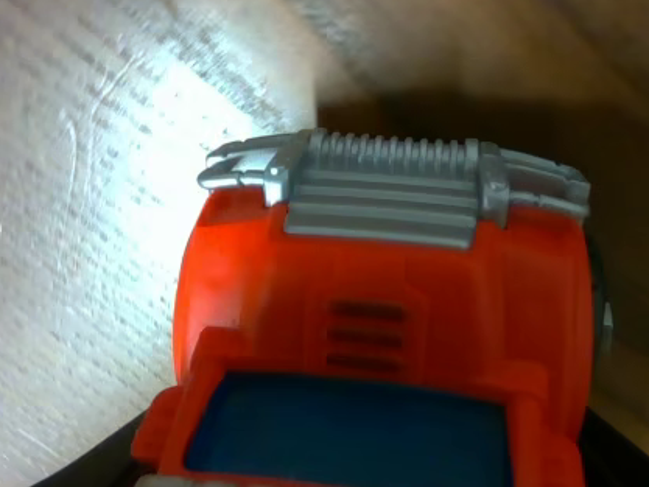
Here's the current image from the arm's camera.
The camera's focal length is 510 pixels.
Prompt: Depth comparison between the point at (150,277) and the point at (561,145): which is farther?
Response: the point at (150,277)

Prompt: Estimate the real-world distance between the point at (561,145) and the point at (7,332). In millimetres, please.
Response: 149 mm

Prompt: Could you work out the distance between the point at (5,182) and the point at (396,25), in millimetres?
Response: 96 mm

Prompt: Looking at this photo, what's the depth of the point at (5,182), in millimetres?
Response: 123 mm

